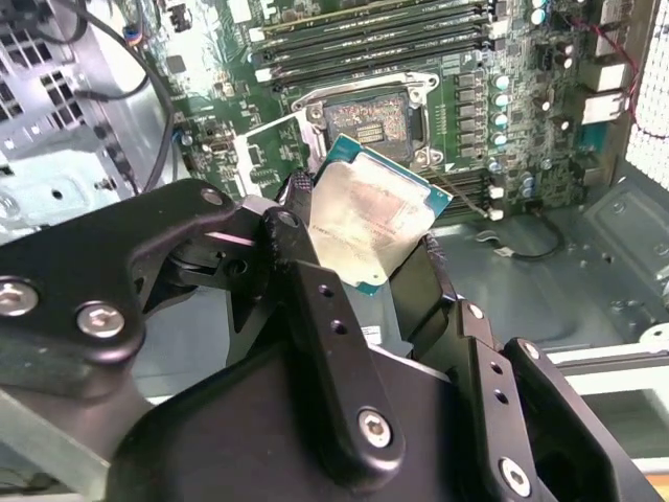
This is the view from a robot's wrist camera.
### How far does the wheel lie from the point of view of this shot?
no wheel visible

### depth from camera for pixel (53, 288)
2.4 in

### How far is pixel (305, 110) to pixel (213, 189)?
7.9 in

